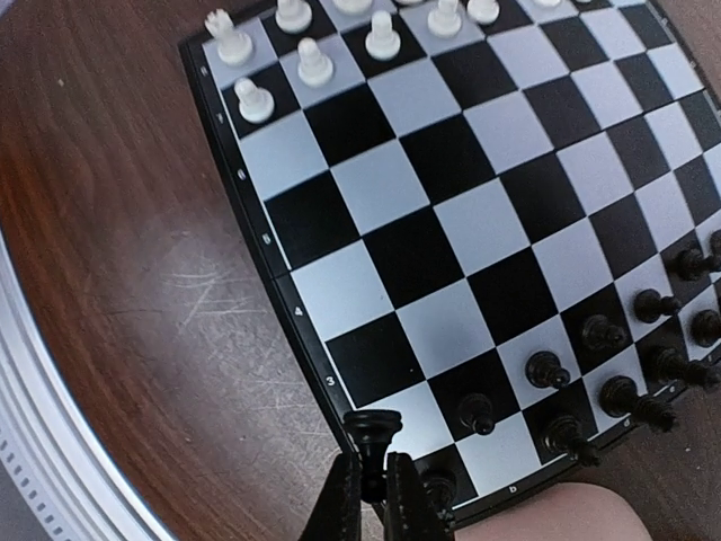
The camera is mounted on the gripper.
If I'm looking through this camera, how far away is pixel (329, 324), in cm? 15.4 centimeters.
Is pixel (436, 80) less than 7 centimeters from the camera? No.
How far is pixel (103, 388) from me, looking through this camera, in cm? 17.5 centimeters.
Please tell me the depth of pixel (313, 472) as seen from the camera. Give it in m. 0.167 meters.
